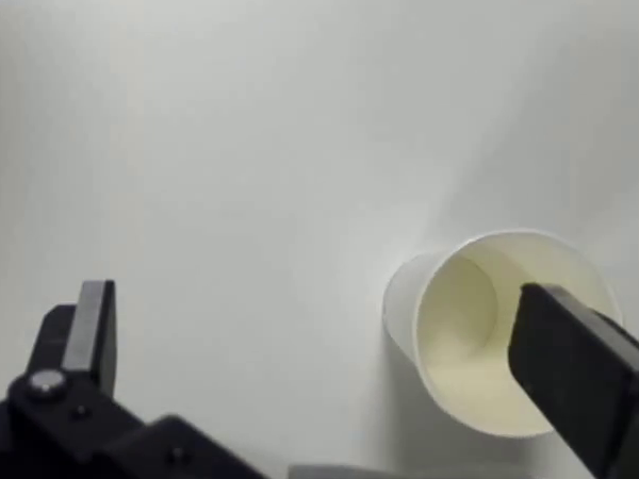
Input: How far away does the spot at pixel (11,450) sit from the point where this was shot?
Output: 103 millimeters
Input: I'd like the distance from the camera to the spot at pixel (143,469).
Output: 86 millimeters
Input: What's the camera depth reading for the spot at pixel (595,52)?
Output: 394 millimeters
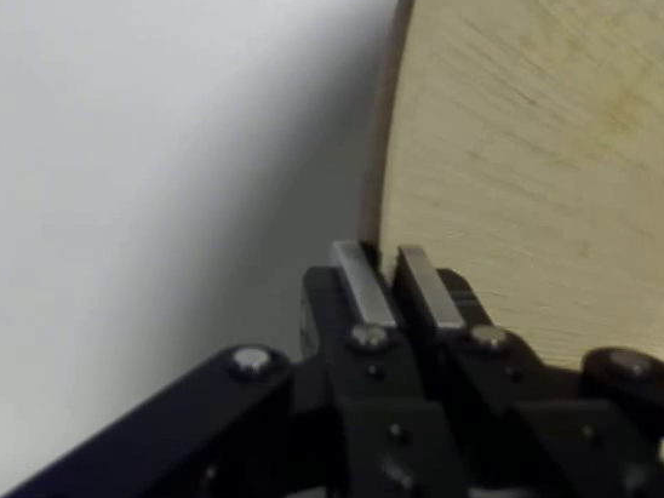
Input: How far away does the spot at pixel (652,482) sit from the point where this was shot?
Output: 95 millimeters
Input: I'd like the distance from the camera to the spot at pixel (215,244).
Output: 280 millimeters
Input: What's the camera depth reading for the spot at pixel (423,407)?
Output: 104 millimeters
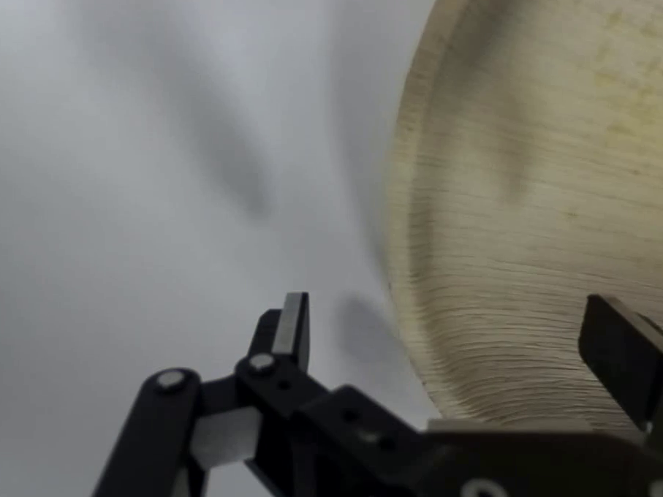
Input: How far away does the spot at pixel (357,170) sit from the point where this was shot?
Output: 173 millimeters
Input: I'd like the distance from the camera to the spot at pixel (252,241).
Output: 178 millimeters
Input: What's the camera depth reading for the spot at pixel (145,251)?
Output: 176 millimeters
